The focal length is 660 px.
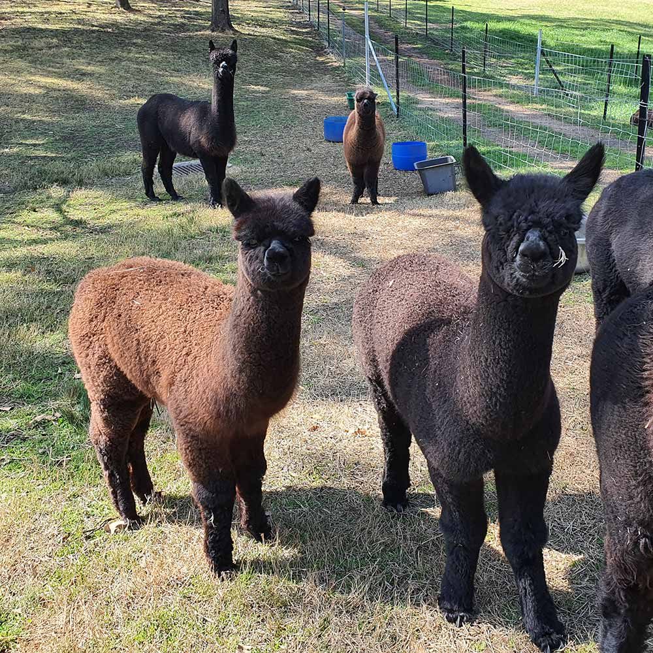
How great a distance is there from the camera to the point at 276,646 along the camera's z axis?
10.4 ft

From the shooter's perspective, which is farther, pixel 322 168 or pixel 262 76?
pixel 262 76

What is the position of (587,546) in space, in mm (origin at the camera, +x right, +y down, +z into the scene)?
(1421, 1200, 3613)

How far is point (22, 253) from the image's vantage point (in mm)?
8062

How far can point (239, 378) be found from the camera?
3166 mm

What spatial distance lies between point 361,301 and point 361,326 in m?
0.18

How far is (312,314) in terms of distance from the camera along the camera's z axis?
643 cm

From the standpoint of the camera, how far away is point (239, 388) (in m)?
3.17

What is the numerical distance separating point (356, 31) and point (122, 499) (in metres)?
27.8

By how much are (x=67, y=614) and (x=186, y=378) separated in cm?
130

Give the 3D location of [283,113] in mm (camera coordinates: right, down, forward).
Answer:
(-1069, -5328, 16578)

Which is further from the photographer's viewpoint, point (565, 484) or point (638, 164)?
point (638, 164)

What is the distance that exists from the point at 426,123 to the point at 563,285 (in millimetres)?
12421

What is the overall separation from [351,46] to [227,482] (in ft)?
78.6

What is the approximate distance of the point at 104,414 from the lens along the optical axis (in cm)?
384

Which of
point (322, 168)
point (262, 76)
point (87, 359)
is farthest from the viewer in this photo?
point (262, 76)

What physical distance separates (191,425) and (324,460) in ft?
4.39

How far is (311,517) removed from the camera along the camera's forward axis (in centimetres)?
396

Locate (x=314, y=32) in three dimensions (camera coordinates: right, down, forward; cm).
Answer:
(-52, -1267, 2856)

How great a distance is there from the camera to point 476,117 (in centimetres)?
1469

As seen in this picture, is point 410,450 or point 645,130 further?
point 645,130

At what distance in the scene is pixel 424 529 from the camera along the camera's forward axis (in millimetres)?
3844

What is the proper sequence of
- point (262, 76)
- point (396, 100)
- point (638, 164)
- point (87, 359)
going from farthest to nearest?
point (262, 76)
point (396, 100)
point (638, 164)
point (87, 359)
